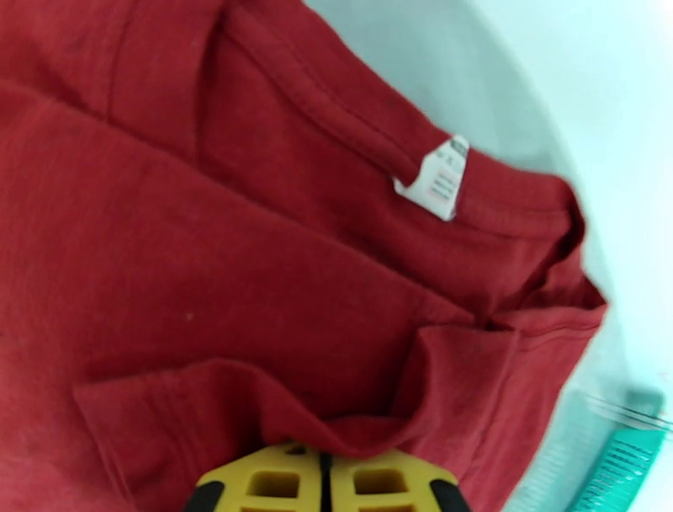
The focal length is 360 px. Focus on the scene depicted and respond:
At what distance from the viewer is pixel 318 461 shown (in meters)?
0.069

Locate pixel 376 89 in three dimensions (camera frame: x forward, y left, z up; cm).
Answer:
(8.7, -1.3, 4.8)

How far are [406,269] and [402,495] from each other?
6.4cm

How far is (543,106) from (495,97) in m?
0.044

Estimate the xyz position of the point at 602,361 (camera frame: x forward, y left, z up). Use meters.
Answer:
(0.221, -0.238, -0.084)

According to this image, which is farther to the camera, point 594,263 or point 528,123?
point 594,263

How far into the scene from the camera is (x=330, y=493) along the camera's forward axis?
2.35 inches

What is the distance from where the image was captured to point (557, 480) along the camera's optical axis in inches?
9.01

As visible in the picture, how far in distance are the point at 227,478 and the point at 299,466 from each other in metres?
0.016

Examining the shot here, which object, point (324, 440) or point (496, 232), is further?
point (496, 232)

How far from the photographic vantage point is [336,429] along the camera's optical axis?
82 millimetres

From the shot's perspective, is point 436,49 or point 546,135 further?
point 546,135

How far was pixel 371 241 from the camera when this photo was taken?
97 millimetres

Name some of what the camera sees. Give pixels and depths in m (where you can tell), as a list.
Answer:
- red T-shirt (252,278)
- basket (626,472)
- white neck label (437,178): 0.099 m

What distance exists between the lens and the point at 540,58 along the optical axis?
0.109 meters

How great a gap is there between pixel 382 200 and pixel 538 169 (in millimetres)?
89

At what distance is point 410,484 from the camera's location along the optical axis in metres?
0.059

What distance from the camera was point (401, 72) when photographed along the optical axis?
92mm
